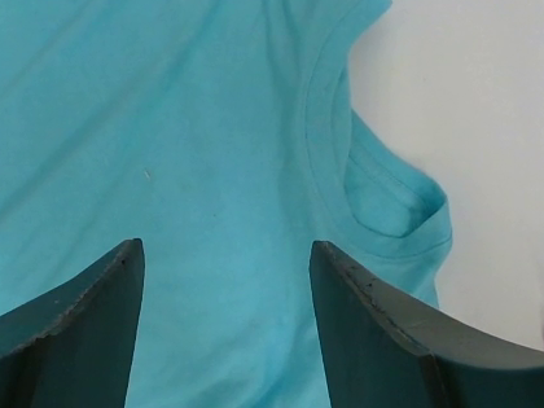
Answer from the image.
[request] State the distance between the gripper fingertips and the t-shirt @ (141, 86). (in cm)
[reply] 21.8 cm from the fingertips.
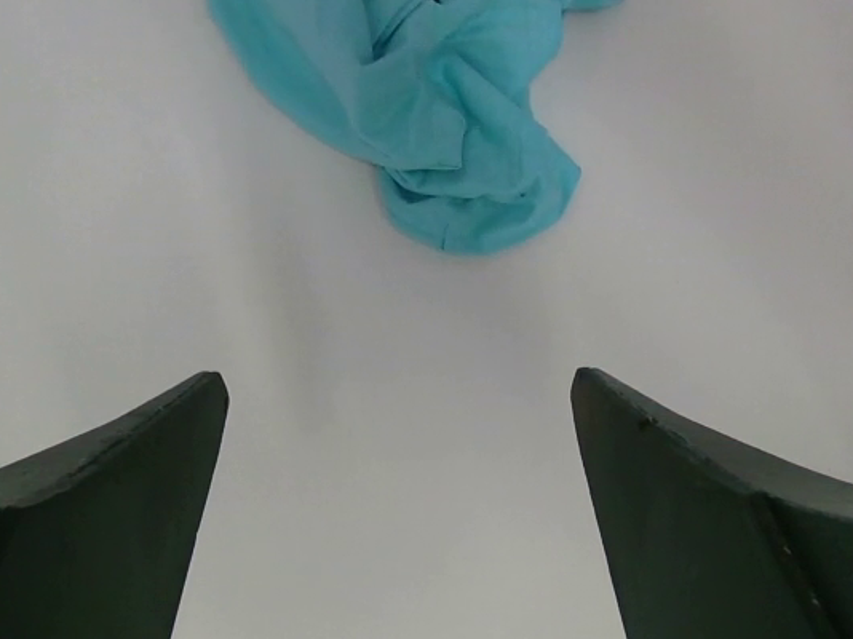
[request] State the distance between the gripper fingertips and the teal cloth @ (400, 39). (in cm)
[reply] 23.9 cm from the fingertips.
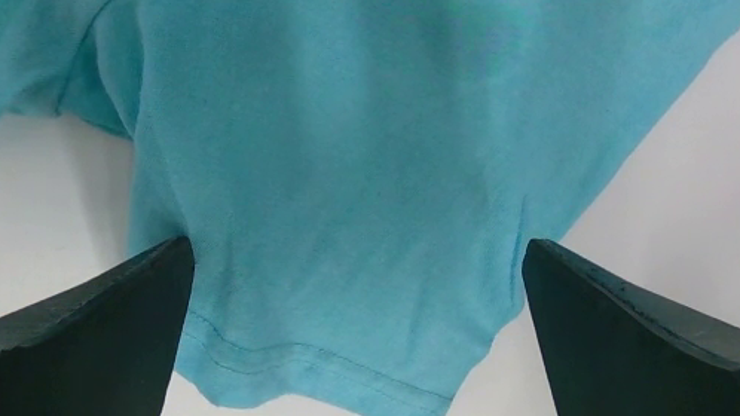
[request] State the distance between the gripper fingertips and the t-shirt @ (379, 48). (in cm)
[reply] 5.2 cm from the fingertips.
